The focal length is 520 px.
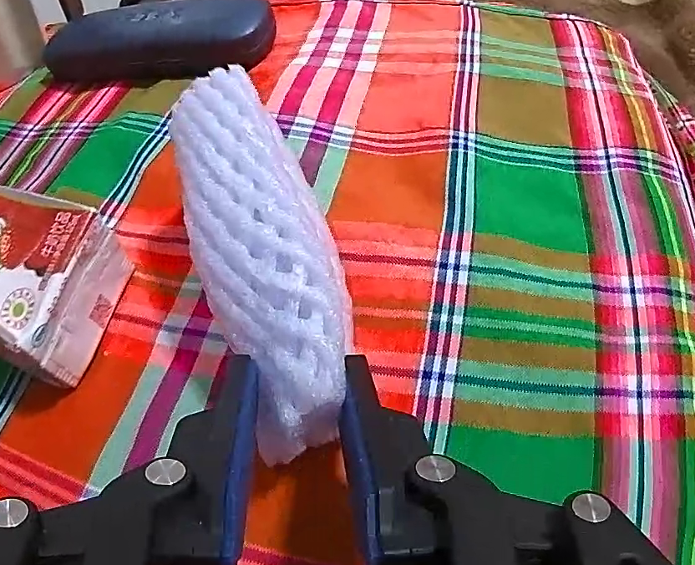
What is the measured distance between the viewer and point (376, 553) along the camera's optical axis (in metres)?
0.07

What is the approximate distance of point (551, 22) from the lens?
257 millimetres

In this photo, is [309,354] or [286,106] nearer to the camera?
[309,354]

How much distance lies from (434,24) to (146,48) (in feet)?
0.54

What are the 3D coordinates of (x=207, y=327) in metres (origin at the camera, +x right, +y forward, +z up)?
(-0.045, 0.163, -0.015)

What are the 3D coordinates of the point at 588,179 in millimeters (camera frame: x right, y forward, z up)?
(96, 186, 39)

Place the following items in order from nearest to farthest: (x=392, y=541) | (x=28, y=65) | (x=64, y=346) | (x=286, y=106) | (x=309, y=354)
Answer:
(x=392, y=541)
(x=309, y=354)
(x=64, y=346)
(x=286, y=106)
(x=28, y=65)

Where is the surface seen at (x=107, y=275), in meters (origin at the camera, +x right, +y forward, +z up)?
(-0.077, 0.154, 0.002)

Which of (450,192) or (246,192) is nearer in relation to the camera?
(246,192)

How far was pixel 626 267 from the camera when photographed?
0.527 ft

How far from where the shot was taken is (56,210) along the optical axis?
0.15 meters

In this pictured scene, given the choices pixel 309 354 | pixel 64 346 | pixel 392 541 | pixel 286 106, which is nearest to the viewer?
pixel 392 541

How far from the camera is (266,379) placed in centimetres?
11.7

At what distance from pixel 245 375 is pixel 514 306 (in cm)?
9.0

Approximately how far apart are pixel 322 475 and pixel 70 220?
110mm

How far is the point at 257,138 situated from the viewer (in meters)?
0.14

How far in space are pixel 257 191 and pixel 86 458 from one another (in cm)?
9.6

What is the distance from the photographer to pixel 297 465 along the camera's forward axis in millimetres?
133

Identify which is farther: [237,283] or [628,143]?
[628,143]

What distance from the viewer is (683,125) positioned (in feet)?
0.82

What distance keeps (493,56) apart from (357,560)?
0.23 metres

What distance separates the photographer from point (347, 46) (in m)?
0.26

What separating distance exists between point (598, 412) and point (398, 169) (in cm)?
11.6
